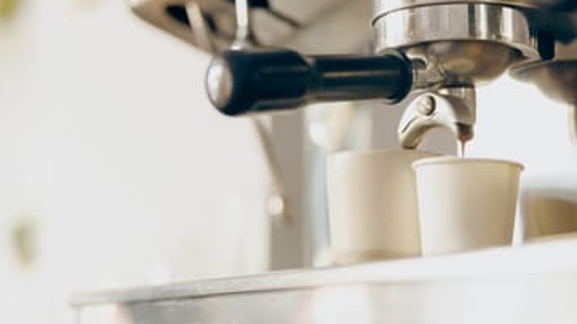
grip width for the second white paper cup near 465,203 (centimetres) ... 5.6
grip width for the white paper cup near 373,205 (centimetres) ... 6.6
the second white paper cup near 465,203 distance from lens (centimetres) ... 80.8
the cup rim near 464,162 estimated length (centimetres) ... 6.0
